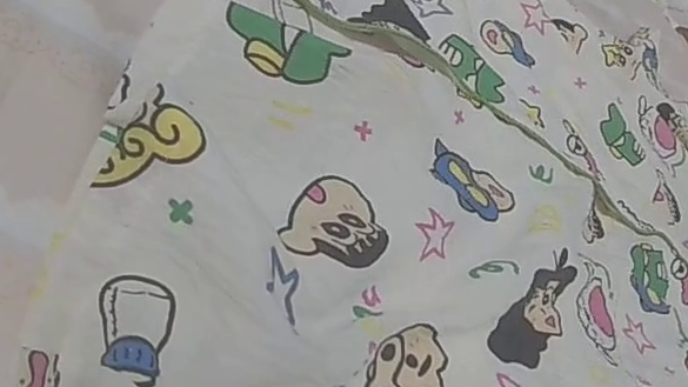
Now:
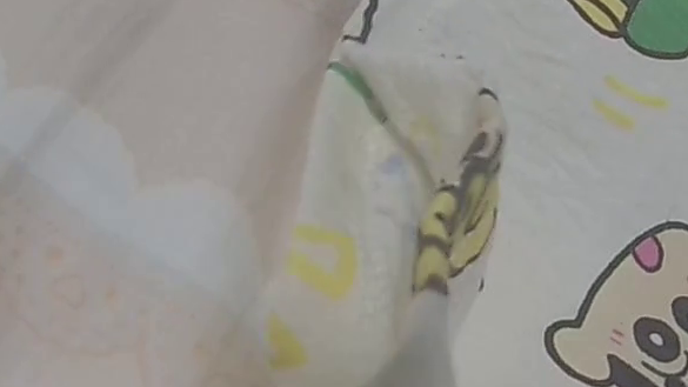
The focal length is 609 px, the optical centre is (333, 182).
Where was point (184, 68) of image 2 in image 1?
[23, 130]
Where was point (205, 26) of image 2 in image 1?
[30, 102]
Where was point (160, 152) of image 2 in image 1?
[19, 181]
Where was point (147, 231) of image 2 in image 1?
[21, 226]
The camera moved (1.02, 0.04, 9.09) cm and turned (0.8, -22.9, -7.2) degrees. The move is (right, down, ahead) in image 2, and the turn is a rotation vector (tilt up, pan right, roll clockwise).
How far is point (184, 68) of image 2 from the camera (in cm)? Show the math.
Same point in image 1: (23, 130)
Lens distortion: too large to triangulate
Depth by eye ≈ 11.2 cm
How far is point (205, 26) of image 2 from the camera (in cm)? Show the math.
Same point in image 1: (30, 102)
Lens distortion: too large to triangulate
Depth by eye ≈ 11.6 cm
